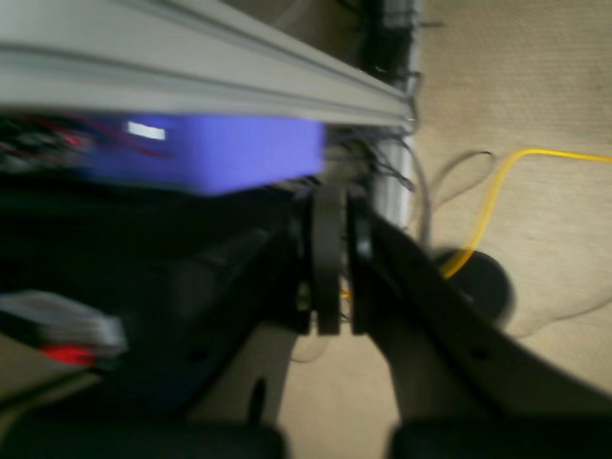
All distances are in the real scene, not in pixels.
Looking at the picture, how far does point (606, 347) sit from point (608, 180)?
353mm

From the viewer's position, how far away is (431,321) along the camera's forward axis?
6.2 centimetres

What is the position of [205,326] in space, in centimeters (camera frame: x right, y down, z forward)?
(-1.8, 1.8, 6.7)

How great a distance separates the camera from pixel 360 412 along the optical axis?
1.003 meters

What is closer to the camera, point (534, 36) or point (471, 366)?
point (471, 366)

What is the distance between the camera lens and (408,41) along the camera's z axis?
55.9 cm

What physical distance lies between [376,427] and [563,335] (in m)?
0.573

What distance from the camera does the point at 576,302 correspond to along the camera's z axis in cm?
66.8

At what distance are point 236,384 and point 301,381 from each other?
1098 mm

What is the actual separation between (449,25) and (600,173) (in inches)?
15.79

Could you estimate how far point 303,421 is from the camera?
1110mm

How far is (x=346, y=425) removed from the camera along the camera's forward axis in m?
1.041

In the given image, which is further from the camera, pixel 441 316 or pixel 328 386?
pixel 328 386

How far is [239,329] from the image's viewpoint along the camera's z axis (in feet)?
0.216

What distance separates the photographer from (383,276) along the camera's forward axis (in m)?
0.082

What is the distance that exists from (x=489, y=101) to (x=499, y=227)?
0.254 meters

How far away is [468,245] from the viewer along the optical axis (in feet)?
2.403

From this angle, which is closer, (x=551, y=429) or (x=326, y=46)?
(x=551, y=429)

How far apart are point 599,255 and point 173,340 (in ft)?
2.708

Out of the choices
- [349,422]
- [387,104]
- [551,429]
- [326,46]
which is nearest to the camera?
[551,429]

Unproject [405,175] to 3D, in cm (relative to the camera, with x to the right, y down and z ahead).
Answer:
(21.6, -11.6, 73.3)

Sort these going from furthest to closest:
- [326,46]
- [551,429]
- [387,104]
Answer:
1. [326,46]
2. [387,104]
3. [551,429]

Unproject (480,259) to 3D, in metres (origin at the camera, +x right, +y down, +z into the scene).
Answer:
(0.381, 0.066, 0.725)
